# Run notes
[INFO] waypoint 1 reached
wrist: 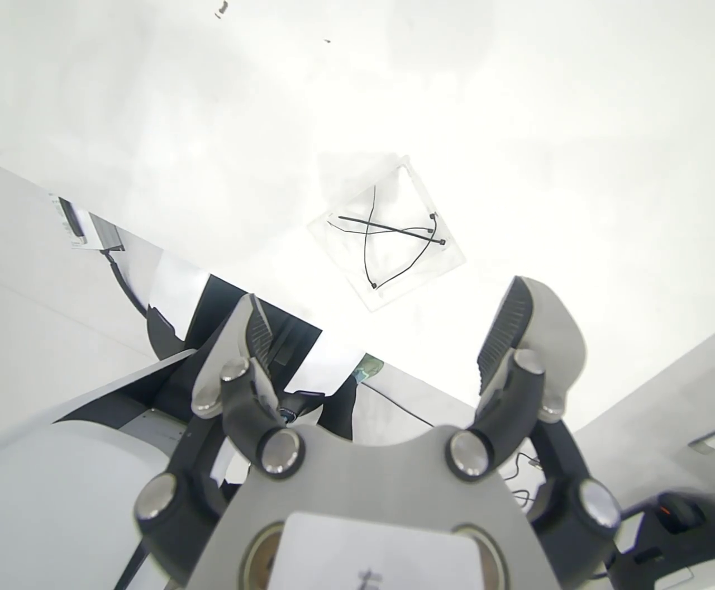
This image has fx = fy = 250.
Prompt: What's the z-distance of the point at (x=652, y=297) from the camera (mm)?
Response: 243

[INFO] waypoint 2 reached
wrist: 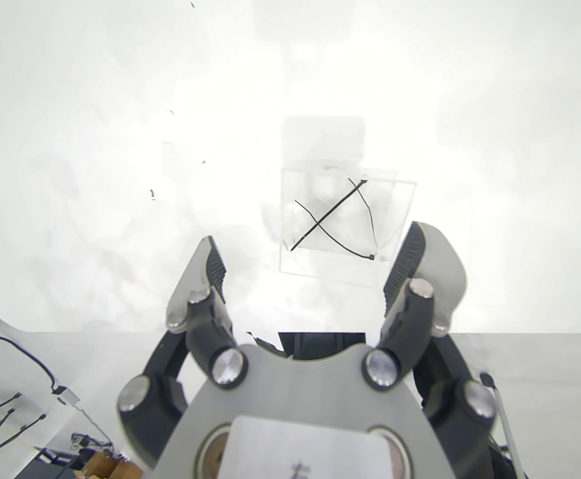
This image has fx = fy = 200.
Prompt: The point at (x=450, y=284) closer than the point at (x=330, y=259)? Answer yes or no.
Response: yes

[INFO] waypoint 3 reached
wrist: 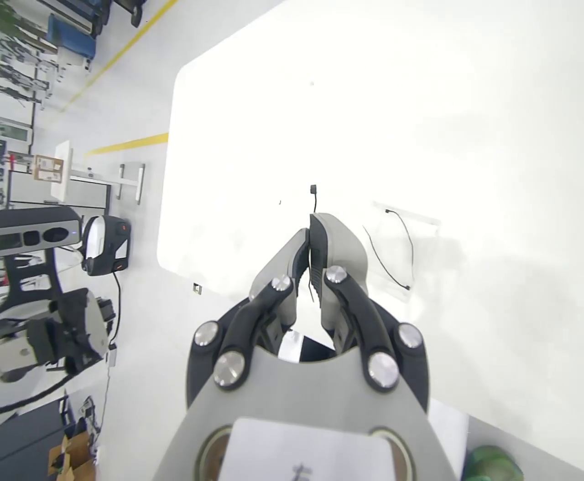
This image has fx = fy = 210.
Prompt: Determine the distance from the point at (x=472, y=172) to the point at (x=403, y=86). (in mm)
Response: 141

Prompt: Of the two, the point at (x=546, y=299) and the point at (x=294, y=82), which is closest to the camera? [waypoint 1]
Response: point at (x=546, y=299)

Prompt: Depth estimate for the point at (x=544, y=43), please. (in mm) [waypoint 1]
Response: 176

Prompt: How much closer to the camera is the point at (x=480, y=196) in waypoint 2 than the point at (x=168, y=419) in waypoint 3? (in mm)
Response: 1669

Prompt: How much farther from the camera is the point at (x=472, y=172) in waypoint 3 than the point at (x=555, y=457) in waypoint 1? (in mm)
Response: 153

